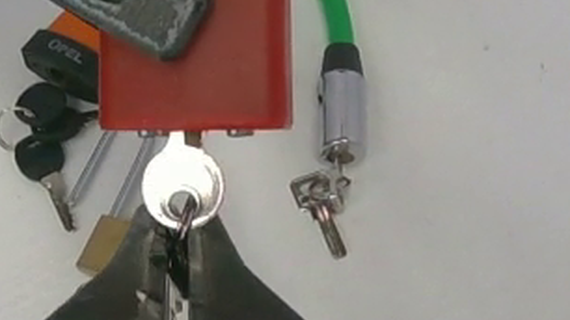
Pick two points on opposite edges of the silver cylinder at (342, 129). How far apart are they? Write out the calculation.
True size: about 4.4 cm
Opposite edges: (342, 69), (342, 164)
Size in the image = 164 - 69 = 95 px
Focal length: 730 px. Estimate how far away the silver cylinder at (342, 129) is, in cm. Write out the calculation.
Distance from the camera = focal length * true size / size in the image = 730 * 4.4 / 95 = 33.8 cm
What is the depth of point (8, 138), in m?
0.35
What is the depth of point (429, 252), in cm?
31.0
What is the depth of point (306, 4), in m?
0.38
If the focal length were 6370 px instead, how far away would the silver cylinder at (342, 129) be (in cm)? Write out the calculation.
Distance from the camera = focal length * true size / size in the image = 6370 * 4.4 / 95 = 295.0 cm
